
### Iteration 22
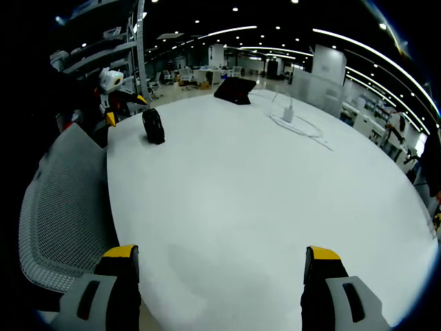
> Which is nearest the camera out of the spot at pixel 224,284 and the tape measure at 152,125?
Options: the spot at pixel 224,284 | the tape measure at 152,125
the spot at pixel 224,284

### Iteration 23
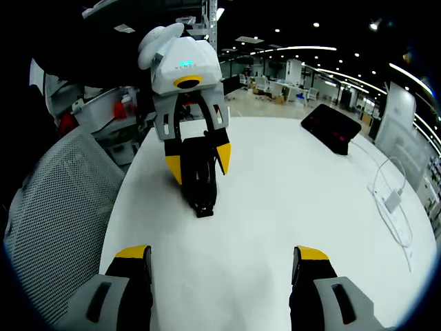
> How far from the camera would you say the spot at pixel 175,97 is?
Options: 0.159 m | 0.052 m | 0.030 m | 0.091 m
0.159 m

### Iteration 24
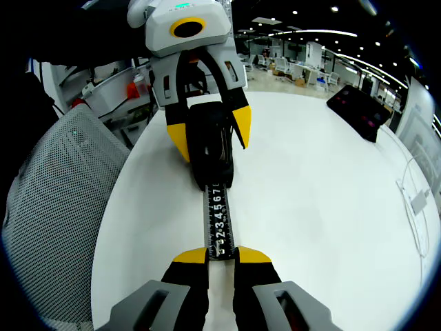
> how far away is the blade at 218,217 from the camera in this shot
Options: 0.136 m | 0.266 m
0.136 m

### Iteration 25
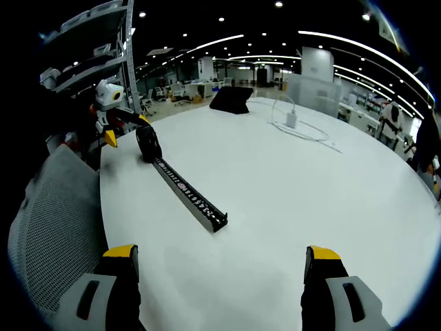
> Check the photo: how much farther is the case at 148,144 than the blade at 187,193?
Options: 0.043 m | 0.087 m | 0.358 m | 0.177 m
0.087 m
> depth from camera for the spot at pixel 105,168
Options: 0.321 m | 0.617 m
0.321 m
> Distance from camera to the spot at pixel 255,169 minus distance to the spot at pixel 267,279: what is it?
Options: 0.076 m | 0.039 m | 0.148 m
0.148 m
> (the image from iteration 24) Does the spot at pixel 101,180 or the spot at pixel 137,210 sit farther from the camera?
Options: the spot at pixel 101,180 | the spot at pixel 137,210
the spot at pixel 101,180
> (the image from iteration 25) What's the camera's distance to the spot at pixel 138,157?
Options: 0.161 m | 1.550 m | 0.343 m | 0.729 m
0.343 m
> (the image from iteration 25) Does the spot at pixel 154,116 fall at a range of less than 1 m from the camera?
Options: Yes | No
No
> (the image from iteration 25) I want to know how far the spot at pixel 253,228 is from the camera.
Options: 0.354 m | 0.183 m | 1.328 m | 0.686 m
0.183 m
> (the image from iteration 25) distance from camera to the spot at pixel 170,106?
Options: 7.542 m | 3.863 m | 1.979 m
3.863 m
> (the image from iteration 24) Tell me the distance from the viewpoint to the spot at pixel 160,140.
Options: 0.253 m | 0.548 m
0.253 m
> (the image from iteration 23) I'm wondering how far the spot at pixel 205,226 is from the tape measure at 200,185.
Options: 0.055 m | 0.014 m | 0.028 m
0.055 m
